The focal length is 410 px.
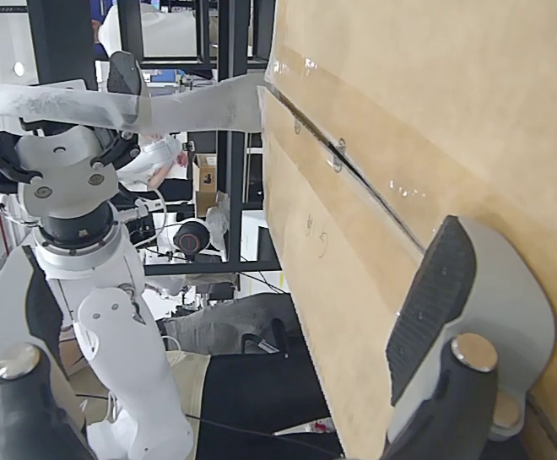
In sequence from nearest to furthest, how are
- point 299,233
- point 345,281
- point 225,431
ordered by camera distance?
point 345,281 < point 299,233 < point 225,431

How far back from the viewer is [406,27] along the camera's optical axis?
0.412 ft

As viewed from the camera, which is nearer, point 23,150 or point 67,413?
point 67,413

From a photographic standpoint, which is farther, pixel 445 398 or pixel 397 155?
pixel 397 155

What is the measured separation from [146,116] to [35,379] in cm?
24.4

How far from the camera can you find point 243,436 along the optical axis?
748 mm

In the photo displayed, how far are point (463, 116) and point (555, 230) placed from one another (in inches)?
1.50

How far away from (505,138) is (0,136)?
30.1 cm

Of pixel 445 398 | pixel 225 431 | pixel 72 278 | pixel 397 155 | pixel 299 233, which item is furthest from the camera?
pixel 225 431

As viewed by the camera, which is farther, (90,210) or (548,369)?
(90,210)

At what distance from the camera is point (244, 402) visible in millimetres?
789

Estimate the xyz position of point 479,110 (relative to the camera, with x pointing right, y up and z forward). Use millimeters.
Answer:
(49, 28, 99)

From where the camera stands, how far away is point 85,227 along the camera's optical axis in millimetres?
333

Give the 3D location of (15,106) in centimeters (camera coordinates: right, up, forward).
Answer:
(-18.1, 8.3, 26.4)

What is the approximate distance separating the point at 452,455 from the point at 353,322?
11.9 cm

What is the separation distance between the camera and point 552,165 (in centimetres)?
8.0

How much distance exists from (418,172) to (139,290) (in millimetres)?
371

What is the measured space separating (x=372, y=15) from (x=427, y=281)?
103mm

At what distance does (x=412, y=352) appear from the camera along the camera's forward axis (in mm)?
86

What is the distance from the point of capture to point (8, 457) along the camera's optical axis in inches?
2.50

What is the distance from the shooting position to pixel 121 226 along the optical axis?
1.233 feet

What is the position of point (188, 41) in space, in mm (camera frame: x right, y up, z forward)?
(-421, 860, 1822)

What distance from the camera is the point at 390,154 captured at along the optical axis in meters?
0.142
